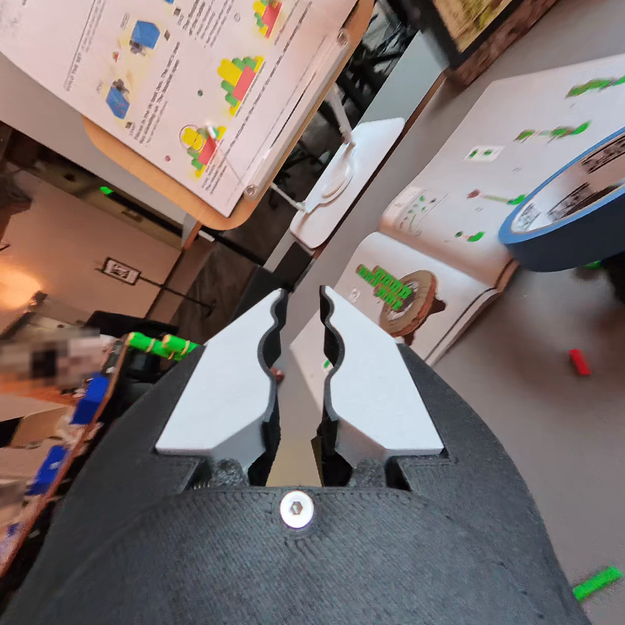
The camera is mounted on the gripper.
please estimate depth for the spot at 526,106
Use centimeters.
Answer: 26.8 centimeters.
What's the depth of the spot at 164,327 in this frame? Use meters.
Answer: 2.723 meters.
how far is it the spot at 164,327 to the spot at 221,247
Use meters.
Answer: 1.763 meters.
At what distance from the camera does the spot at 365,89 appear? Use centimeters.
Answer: 211.5 centimeters.
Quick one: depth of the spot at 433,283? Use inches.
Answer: 10.0 inches.
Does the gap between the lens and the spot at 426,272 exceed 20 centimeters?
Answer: Yes.
